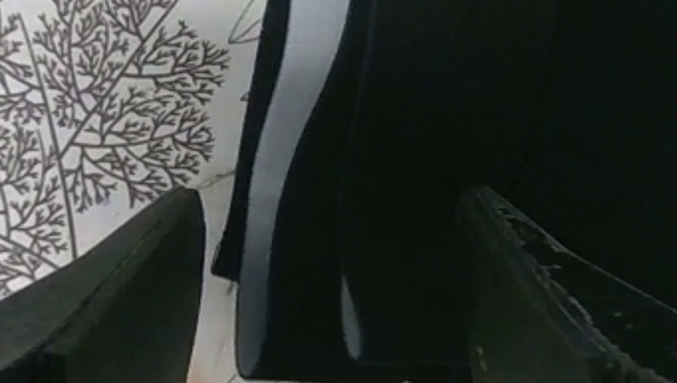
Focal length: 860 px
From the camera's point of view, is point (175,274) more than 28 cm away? Nope
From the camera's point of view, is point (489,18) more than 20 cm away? Nope
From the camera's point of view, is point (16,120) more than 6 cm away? Yep
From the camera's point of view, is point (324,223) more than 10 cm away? Yep
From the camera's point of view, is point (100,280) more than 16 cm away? Nope
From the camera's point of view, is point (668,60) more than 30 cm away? Nope
